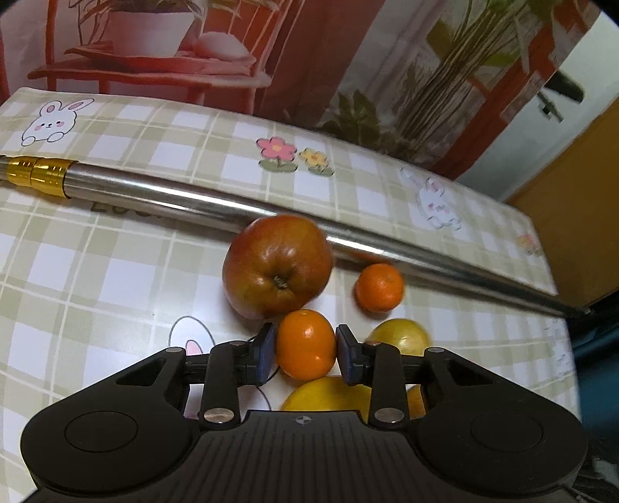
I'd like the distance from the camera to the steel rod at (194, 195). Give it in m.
0.183 metres, roughly.
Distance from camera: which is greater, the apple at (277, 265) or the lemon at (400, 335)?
The lemon.
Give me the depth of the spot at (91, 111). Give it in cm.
Estimated at 21.7 centimetres.
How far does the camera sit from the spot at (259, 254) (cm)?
That's 14.4 centimetres.
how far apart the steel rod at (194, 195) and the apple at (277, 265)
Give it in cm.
My estimate is 8.6 centimetres.
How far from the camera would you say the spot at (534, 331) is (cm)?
Roughly 29.3 centimetres.
